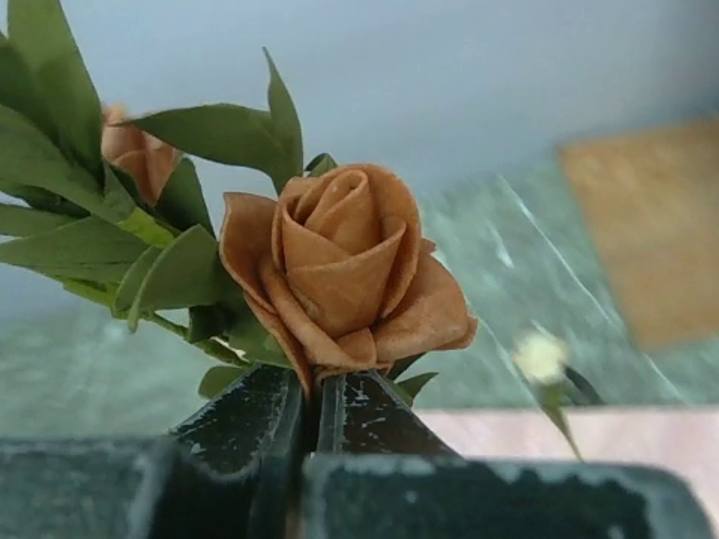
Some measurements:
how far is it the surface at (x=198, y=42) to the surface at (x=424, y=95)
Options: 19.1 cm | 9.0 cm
19.1 cm

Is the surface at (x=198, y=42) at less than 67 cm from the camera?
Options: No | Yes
Yes

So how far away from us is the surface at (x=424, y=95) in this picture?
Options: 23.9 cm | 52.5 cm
52.5 cm

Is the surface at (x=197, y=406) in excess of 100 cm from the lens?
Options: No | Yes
No

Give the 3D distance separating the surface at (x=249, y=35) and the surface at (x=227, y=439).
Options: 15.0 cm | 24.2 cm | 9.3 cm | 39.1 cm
39.1 cm

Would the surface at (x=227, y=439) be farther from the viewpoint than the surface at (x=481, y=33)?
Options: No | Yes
No

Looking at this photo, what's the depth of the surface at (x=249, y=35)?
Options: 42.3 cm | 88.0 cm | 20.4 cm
42.3 cm

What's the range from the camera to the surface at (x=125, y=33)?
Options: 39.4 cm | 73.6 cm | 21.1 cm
39.4 cm

